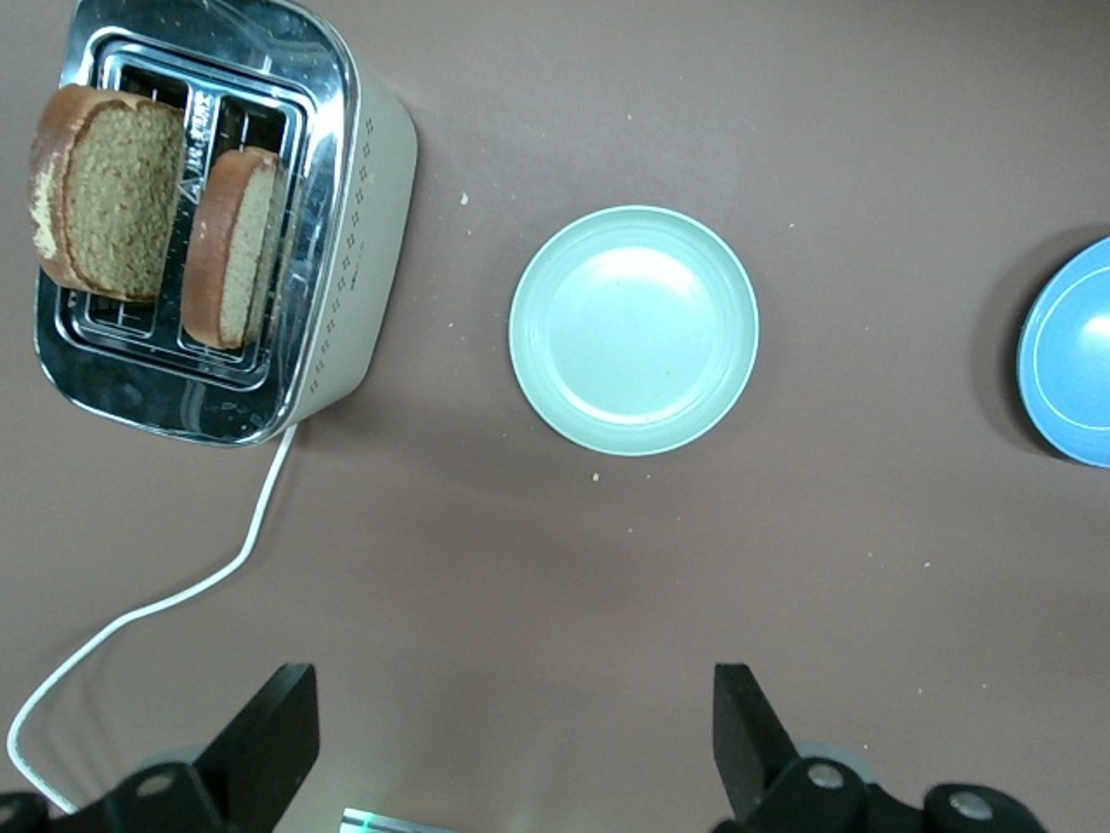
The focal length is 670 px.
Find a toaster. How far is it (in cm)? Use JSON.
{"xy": [261, 73], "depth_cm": 34.6}
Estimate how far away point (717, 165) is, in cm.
53.3
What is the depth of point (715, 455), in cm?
58.4
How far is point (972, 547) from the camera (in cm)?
60.7
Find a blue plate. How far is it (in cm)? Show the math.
Pixel: (633, 321)
Opposite edges: (634, 207), (634, 455)
Apparent size = 455 − 207 = 248 px
Actual size ≈ 19.8 cm
Depth = focal length × actual size ÷ apparent size = 670 × 19.8 ÷ 248 = 53.5 cm
